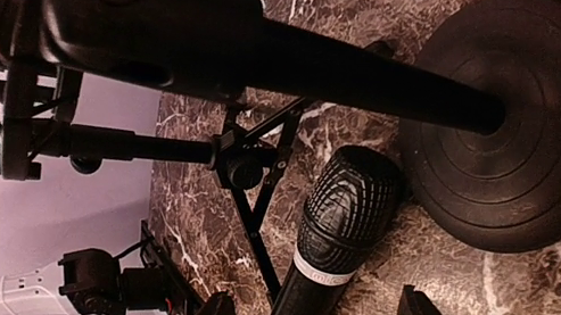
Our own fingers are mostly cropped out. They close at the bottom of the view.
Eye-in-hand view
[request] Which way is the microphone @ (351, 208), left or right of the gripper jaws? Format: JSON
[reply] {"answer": "right"}
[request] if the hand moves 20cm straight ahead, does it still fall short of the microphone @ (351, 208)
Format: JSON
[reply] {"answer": false}
